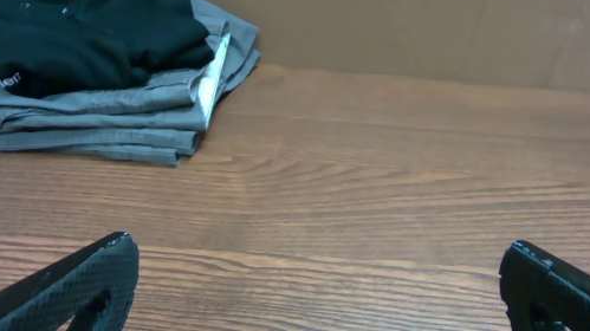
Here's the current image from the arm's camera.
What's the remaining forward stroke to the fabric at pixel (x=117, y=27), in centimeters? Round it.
around 34 cm
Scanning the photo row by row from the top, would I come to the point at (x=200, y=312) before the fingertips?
no
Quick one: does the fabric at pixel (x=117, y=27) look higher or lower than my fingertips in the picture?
higher
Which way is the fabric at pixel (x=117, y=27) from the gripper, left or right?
left
